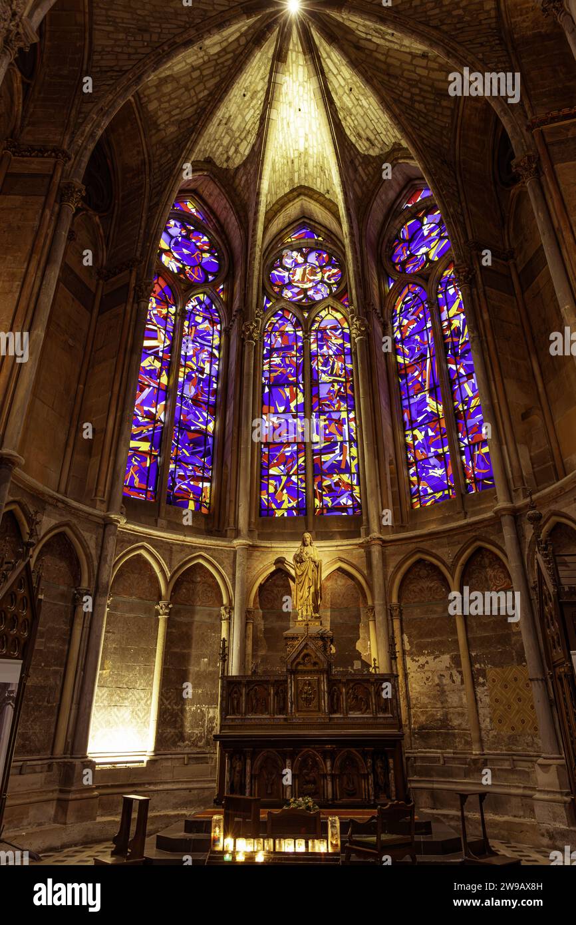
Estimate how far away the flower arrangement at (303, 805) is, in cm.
686.7
